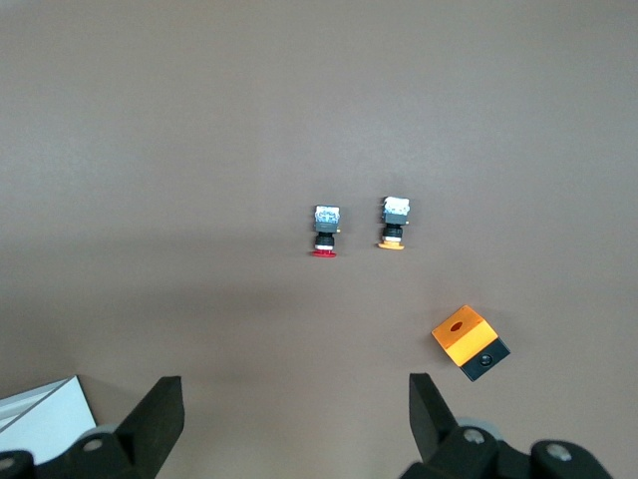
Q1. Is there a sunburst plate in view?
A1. no

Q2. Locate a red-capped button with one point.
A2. (325,231)

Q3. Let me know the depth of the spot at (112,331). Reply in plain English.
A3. Close to 62.4 centimeters.

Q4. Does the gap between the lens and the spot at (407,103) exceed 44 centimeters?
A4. yes

